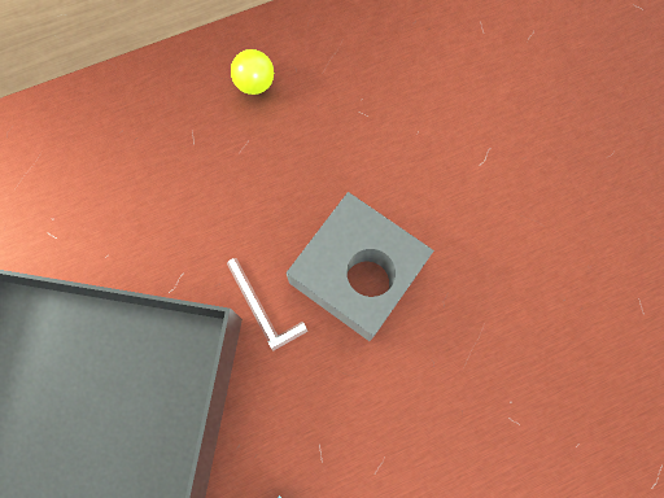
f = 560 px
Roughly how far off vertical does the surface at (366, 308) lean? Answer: About 90°.
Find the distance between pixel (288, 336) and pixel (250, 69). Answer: About 0.239 meters.
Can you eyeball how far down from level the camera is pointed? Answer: About 76°.
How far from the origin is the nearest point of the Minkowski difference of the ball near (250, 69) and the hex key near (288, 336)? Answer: About 0.155 meters.
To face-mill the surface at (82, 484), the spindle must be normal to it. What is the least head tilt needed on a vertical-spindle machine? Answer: About 0°.
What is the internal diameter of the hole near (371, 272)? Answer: About 0.039 meters.
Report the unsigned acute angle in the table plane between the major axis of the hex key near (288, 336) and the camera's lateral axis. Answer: About 61°.
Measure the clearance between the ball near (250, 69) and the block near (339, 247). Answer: About 0.134 meters.
